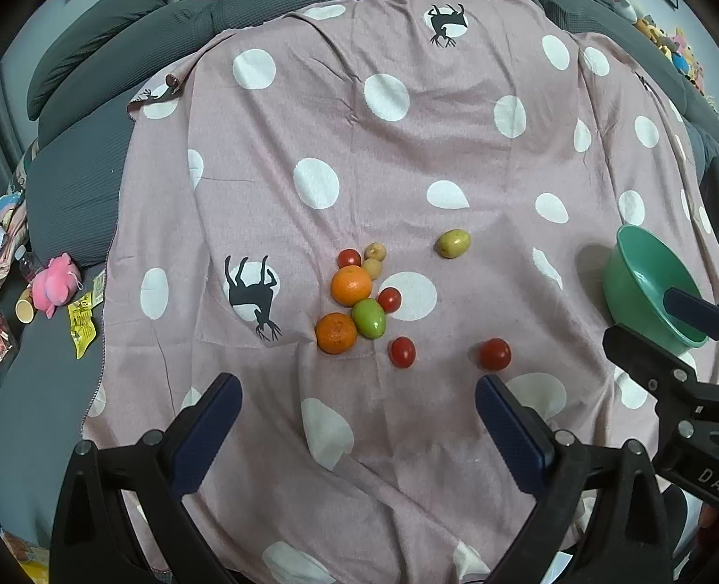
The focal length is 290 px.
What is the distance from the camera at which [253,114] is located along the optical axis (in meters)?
0.32

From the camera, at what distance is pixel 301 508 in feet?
0.62

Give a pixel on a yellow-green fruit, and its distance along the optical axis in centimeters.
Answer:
[453, 242], 34.0 centimeters

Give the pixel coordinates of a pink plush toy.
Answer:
(54, 284)

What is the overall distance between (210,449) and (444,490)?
0.18 meters

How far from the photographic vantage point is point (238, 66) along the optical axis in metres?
0.28

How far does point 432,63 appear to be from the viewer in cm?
29.5

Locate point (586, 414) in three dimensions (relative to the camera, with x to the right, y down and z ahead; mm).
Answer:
(211, 113, 188)

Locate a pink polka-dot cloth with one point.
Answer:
(409, 152)

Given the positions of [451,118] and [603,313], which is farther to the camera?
[451,118]

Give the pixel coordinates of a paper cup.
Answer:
(25, 310)

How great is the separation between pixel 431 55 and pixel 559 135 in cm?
27.6

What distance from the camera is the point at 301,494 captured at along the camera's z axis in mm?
198

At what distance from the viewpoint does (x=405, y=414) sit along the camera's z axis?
0.23 m

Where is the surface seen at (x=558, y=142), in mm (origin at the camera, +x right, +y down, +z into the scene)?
(362, -274, 381)

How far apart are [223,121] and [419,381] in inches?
15.67

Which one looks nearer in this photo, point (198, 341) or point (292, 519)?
point (292, 519)

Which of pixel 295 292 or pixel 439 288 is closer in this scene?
pixel 295 292

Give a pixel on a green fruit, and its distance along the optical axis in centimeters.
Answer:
(368, 318), 28.5 centimeters

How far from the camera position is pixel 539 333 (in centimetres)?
27.0

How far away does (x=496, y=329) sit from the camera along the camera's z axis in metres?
0.29

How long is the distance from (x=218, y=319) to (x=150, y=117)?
360mm
